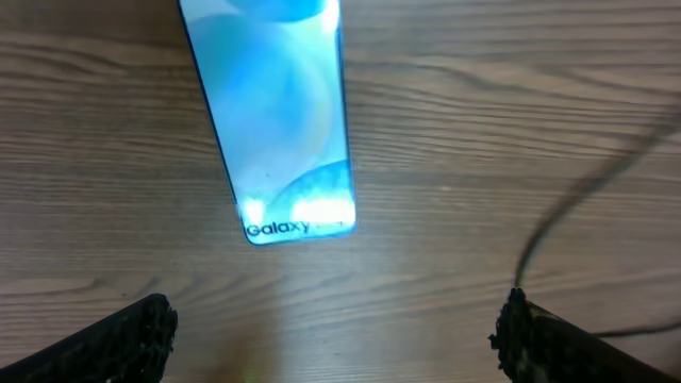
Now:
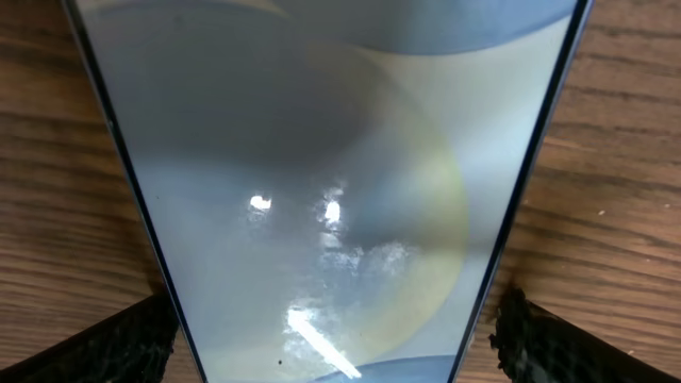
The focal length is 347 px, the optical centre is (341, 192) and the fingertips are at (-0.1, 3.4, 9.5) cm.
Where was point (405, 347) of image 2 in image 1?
[323, 157]
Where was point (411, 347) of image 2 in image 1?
[325, 157]
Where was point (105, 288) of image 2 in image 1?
[184, 150]
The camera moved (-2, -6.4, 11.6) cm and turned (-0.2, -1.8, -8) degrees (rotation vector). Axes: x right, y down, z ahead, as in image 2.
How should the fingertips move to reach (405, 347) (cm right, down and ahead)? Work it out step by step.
In image 1: (323, 157)
Lens distortion: small
Without the rotation = (323, 157) rotated by (0.2, 1.8, 8) degrees = (339, 154)
Parallax in y = 154 − 347 = -193 px
Pixels from centre = 154 − 192 = -38 px
Depth = (focal length × move down − pixels from centre × move ahead) ÷ parallax = (347 × (-6.4) − (-38) × 11.6) ÷ (-193) = (-2220.8 − (-440.8)) ÷ (-193) = -1780 ÷ (-193) = 9.2 cm
Right of the camera = (x − centre x) × depth ÷ focal length = (405 − 341) × 9.2 ÷ 347 = 1.7 cm
Down from the camera = (y − centre y) × depth ÷ focal length = (347 − 192) × 9.2 ÷ 347 = 4.1 cm
Offset = (right, down, depth) − fingertips = (1.7, 4.1, 9.2) − (-0.1, 3.4, 9.5) = (1.8, 0.7, -0.3) cm
Between the fingers? yes
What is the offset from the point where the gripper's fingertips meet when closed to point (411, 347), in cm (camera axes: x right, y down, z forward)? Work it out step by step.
In image 1: (325, 157)
Lens distortion: small
Without the rotation = (325, 157) rotated by (0.2, 1.8, 8) degrees = (341, 155)
Parallax in y = 155 − 347 = -192 px
Pixels from centre = 155 − 192 = -37 px
Depth = (focal length × move down − pixels from centre × move ahead) ÷ parallax = (347 × (-6.4) − (-37) × 11.6) ÷ (-192) = (-2220.8 − (-429.2)) ÷ (-192) = -1791.6 ÷ (-192) = 9.3 cm
Right of the camera = (x − centre x) × depth ÷ focal length = (411 − 341) × 9.3 ÷ 347 = 1.9 cm
Down from the camera = (y − centre y) × depth ÷ focal length = (347 − 192) × 9.3 ÷ 347 = 4.2 cm
Offset = (right, down, depth) − fingertips = (1.9, 4.2, 9.3) − (-0.1, 3.4, 9.5) = (2.0, 0.8, -0.2) cm
Between the fingers? yes
